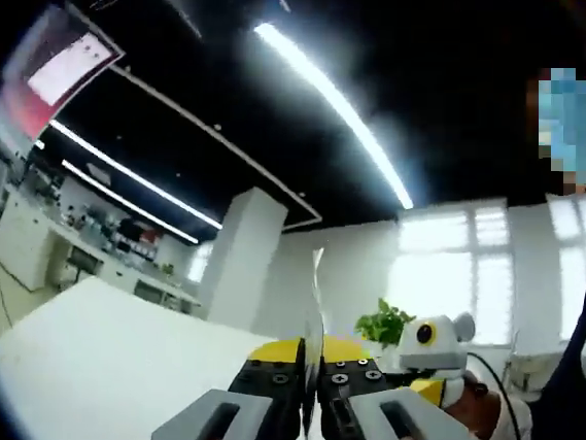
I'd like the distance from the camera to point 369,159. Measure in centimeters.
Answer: Looks like 237.8 centimeters.
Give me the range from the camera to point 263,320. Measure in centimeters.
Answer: That's 361.6 centimeters.
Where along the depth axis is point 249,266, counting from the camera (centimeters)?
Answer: Point 249,266 sits about 294.5 centimeters away.
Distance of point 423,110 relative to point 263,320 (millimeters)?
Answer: That's roughly 3936 millimeters.
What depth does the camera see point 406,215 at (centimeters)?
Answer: Estimated at 285.0 centimeters.
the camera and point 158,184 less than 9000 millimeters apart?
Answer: yes
